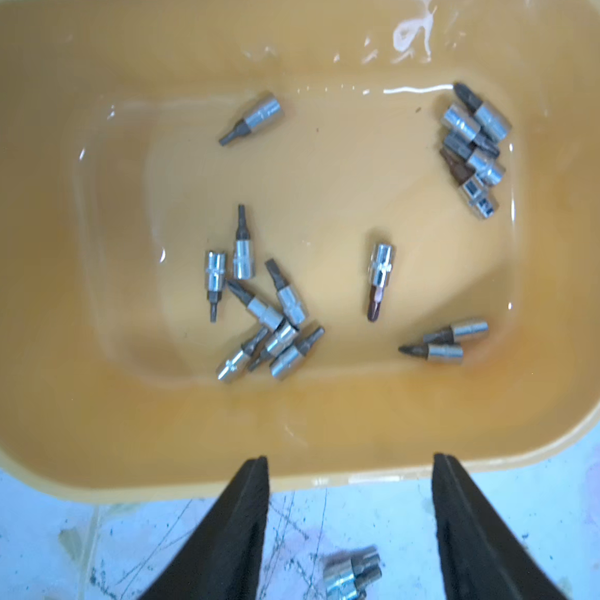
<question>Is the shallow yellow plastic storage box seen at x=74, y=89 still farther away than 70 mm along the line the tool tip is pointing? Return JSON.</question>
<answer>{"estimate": true}</answer>
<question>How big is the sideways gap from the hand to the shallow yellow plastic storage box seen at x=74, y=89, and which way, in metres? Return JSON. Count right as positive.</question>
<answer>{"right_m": -0.115}</answer>
